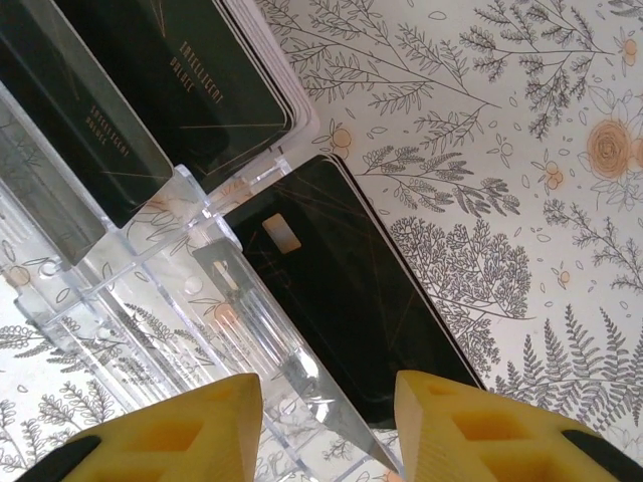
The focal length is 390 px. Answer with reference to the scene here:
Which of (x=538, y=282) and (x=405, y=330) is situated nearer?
(x=405, y=330)

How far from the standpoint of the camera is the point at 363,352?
0.370 ft

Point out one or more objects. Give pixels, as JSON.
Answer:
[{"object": "clear plastic rack", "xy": [150, 301]}]

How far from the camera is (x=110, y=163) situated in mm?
110

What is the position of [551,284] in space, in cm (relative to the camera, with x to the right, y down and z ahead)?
(14.7, 2.9, 25.3)

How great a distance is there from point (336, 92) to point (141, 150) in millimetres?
129

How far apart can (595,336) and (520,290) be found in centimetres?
7.4

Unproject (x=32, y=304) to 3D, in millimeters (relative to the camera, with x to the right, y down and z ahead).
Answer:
(-127, 28, 169)

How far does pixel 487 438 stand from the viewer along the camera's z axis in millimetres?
73

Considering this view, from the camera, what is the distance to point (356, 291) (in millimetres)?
104

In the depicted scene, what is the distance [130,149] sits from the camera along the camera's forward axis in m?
0.10

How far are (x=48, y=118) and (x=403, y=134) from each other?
0.16 m

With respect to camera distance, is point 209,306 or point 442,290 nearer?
point 209,306

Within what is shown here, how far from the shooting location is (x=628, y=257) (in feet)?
0.90

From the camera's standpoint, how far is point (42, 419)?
171 millimetres

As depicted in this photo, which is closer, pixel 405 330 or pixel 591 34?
pixel 405 330

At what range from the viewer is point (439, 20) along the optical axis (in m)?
0.22

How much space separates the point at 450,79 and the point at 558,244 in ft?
0.42
